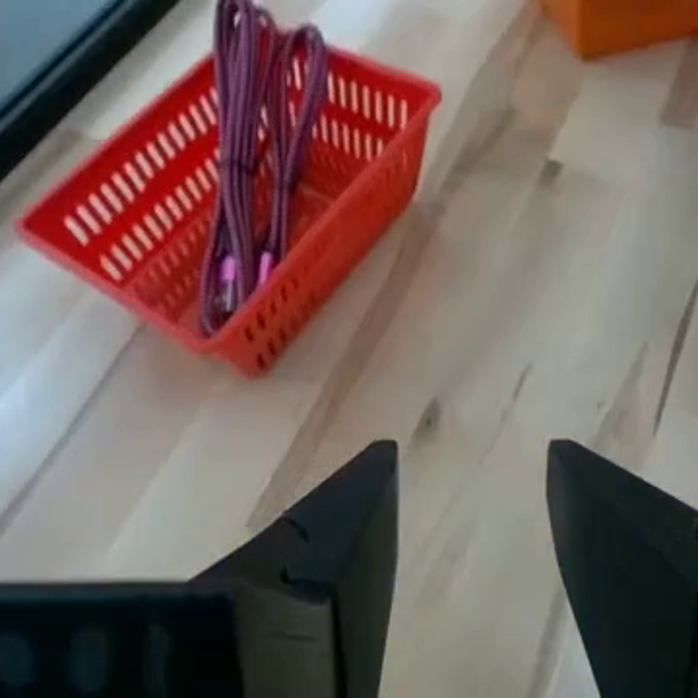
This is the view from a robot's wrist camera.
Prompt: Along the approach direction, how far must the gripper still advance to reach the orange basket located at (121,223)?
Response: roughly 0.188 meters

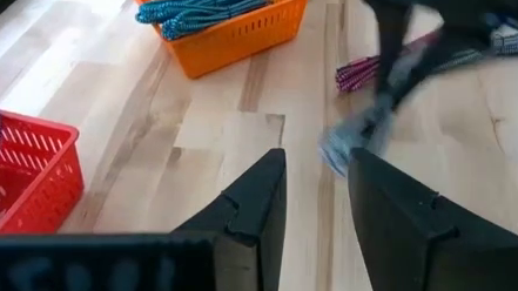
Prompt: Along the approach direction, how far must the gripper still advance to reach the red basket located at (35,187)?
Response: roughly 0.094 meters

